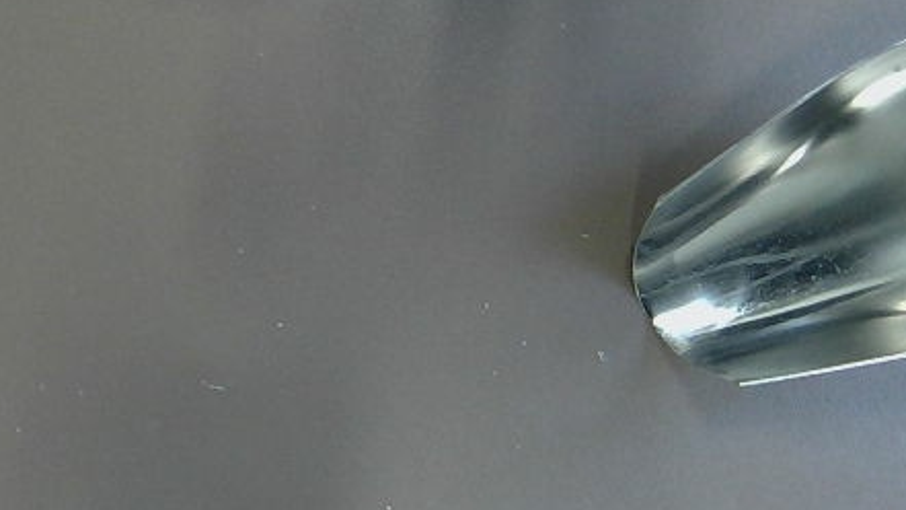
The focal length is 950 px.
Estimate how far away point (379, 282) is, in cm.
34.1
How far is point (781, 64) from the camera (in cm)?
34.3
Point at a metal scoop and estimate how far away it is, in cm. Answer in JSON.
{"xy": [824, 249], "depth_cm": 31.4}
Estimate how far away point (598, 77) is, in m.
0.345
